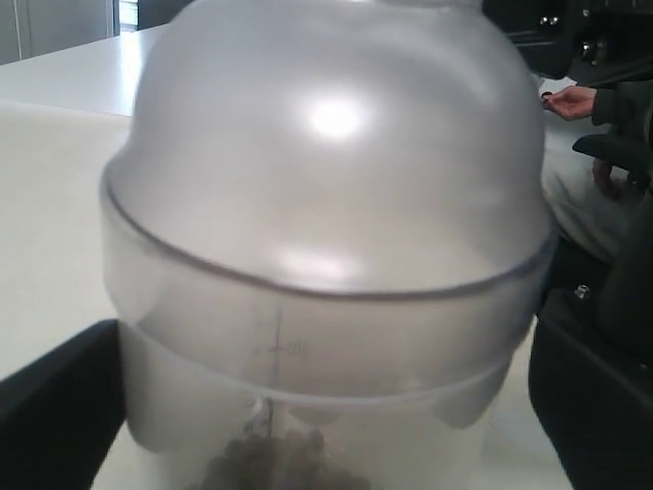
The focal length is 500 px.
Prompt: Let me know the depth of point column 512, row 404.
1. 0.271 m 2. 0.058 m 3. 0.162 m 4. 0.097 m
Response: 1. 0.271 m

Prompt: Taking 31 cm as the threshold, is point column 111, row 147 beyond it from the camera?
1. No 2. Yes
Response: 2. Yes

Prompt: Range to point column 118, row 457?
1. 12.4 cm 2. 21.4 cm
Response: 2. 21.4 cm

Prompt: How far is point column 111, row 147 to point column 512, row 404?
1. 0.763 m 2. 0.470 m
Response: 2. 0.470 m

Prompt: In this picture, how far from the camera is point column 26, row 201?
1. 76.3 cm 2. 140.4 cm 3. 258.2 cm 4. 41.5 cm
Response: 4. 41.5 cm

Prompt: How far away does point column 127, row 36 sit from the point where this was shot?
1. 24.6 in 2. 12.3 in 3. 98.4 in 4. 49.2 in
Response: 4. 49.2 in

